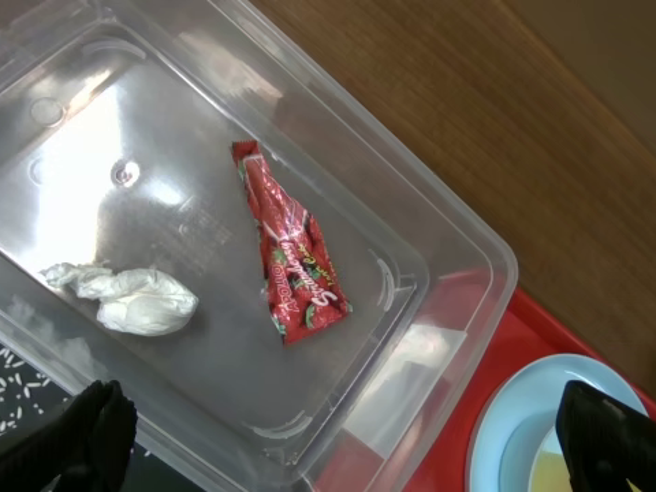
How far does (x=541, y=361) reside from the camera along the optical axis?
333 mm

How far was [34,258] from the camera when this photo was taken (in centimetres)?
26.9

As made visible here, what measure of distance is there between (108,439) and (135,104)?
0.266m

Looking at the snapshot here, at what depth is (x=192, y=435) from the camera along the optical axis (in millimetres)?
274

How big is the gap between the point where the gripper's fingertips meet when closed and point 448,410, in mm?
143

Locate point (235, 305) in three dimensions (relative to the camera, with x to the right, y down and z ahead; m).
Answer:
(-0.061, 0.039, 0.296)

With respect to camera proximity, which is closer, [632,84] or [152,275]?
[152,275]

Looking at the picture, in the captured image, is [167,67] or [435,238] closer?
[435,238]

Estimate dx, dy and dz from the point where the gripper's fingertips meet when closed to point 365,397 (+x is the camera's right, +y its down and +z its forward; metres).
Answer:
(0.022, 0.066, 0.198)

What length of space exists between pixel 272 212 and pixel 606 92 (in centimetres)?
37.3

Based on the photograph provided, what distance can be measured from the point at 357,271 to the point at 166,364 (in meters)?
0.141

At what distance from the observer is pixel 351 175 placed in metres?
0.298

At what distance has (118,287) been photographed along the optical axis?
252 millimetres

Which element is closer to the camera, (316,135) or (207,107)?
(316,135)

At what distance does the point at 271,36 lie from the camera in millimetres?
231

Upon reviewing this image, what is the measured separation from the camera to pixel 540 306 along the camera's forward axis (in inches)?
14.59

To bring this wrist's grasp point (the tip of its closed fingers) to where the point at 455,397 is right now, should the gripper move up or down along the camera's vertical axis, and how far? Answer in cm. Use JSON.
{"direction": "down", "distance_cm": 4.2}

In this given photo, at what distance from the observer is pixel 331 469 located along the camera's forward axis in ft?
0.895

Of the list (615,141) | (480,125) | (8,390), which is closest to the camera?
(8,390)

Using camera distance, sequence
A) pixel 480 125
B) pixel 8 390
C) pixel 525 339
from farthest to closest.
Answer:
pixel 480 125
pixel 525 339
pixel 8 390

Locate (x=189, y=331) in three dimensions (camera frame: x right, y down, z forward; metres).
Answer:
(-0.088, 0.054, 0.285)

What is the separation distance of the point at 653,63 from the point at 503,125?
9.04 inches

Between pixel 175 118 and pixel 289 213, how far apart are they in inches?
4.04

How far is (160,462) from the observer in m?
0.269

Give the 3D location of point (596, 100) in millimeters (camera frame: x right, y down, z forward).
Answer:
(271, -147, 433)

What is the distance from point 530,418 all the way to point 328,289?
192mm

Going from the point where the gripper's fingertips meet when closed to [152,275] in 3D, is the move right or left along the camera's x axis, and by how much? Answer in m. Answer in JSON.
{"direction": "left", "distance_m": 0.103}
